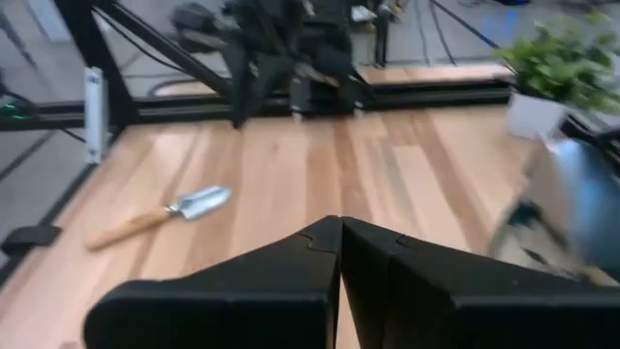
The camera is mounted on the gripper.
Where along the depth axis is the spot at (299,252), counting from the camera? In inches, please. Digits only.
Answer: 2.5
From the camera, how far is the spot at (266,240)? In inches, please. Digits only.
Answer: 14.2
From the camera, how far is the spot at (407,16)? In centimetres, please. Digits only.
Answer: 371.1
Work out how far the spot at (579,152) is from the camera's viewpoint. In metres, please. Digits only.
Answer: 0.163
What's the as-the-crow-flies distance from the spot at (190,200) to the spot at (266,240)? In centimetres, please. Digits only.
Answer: 12.5
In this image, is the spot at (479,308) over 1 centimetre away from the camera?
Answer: yes
